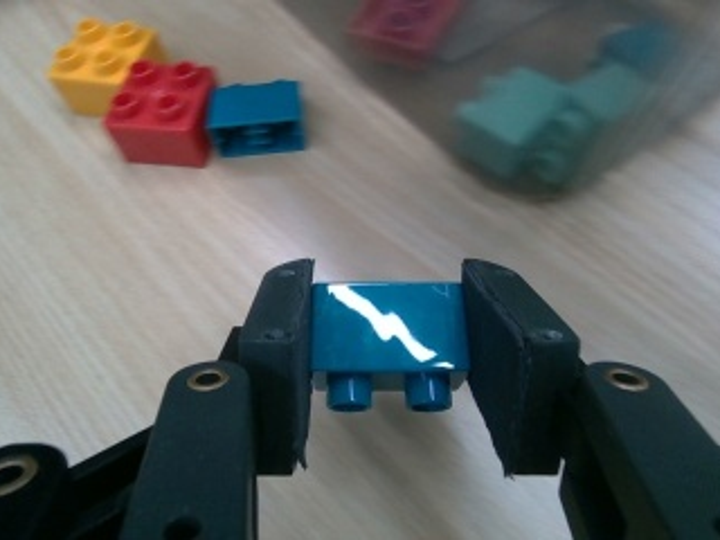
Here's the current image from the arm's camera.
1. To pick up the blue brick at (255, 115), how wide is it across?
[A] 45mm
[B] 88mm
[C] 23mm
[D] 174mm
C
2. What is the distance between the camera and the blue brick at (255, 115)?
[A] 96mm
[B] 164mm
B
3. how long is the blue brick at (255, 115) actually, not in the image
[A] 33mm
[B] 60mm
A
